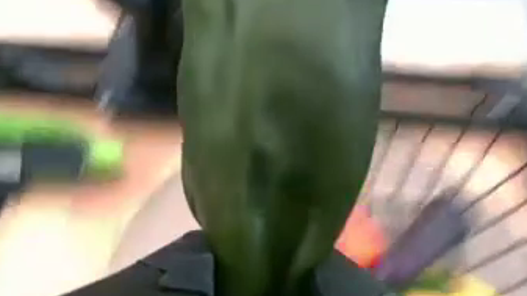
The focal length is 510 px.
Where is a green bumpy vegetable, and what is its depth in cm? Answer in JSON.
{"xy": [286, 80], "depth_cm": 7.4}
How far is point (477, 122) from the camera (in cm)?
51.1
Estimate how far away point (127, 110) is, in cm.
50.8
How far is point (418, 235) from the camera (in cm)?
42.4
